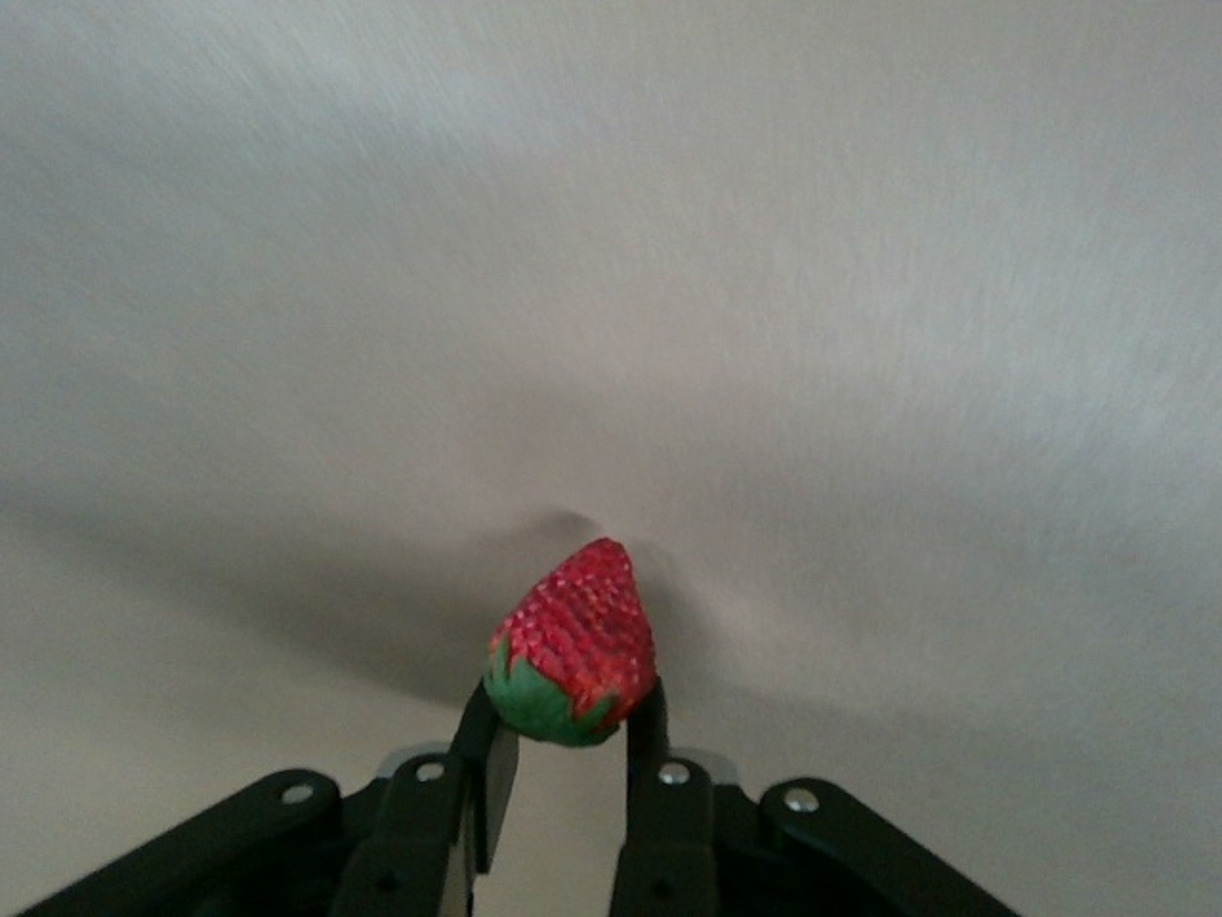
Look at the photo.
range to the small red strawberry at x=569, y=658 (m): 0.127
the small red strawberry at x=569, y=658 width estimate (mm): 33
